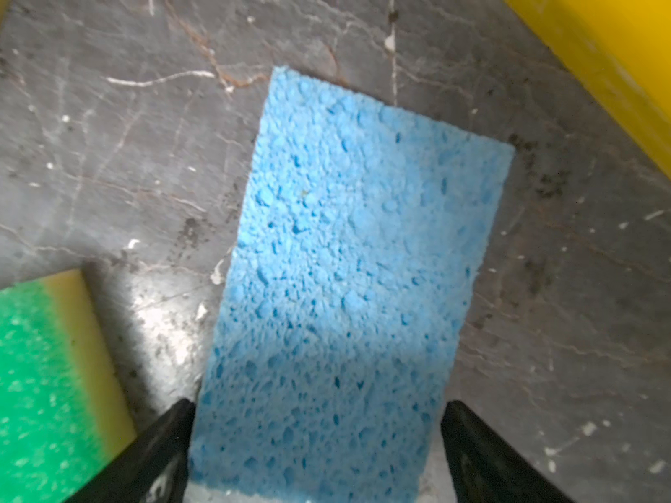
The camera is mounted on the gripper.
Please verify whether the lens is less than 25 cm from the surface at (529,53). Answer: yep
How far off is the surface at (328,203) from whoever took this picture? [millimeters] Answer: That's 82 mm.
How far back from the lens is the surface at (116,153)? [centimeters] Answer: 8.7 cm.
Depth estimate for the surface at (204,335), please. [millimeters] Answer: Around 95 mm.
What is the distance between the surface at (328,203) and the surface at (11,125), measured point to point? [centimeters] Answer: I'd say 10.2 cm.
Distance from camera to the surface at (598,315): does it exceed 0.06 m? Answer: yep
